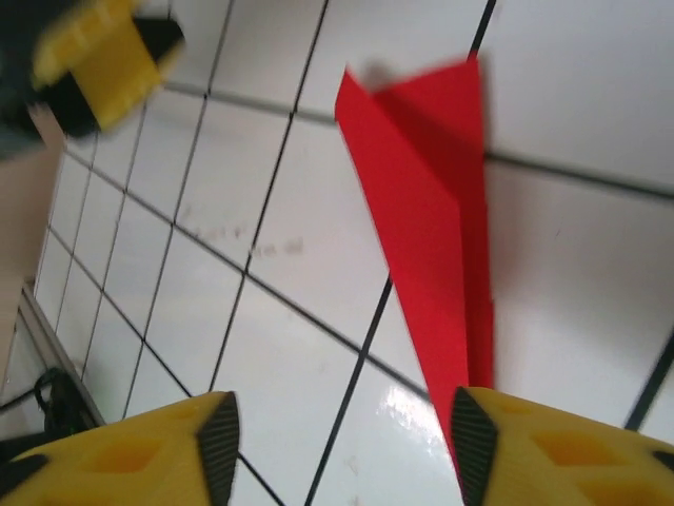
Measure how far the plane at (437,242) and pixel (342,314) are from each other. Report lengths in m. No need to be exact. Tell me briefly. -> A string stretched from the plane at (437,242) to pixel (342,314) would measure 0.06 meters.
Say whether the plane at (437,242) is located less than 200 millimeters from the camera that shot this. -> yep
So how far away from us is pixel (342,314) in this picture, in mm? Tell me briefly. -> In this image, the depth of pixel (342,314) is roughly 206 millimeters.
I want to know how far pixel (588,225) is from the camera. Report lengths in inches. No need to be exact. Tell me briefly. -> Along the camera's viewing axis, pixel (588,225) is 6 inches out.
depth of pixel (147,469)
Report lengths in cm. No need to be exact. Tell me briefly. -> From the lens, pixel (147,469) is about 6 centimeters away.
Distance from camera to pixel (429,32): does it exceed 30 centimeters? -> nope
